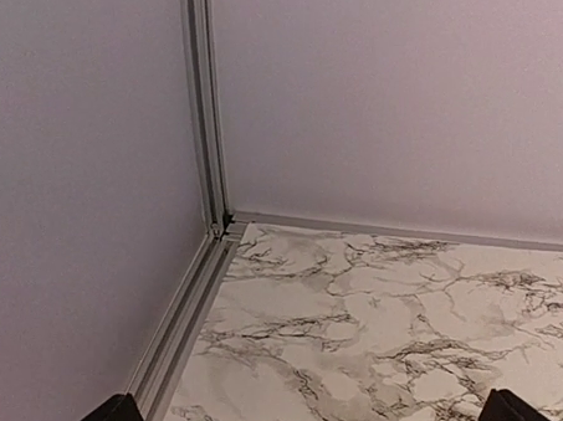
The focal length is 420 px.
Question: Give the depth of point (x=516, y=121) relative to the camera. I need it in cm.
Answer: 49.3 centimeters

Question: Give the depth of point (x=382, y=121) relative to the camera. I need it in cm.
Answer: 54.2 centimeters

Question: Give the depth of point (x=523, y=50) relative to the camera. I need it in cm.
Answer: 44.0 centimeters

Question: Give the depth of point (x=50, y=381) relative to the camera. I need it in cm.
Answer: 30.4 centimeters

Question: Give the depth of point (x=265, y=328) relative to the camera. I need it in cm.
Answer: 46.5 centimeters

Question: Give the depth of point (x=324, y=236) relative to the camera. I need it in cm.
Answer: 59.7 centimeters

